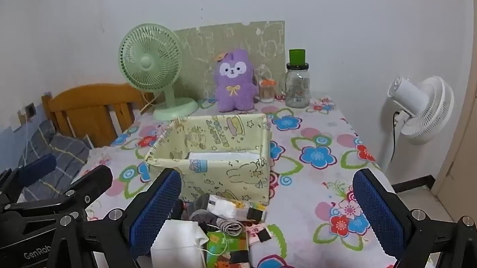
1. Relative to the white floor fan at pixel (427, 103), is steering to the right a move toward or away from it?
toward
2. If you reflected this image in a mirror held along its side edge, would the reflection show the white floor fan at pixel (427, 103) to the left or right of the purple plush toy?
left
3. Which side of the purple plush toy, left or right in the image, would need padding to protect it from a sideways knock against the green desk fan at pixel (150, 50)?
left
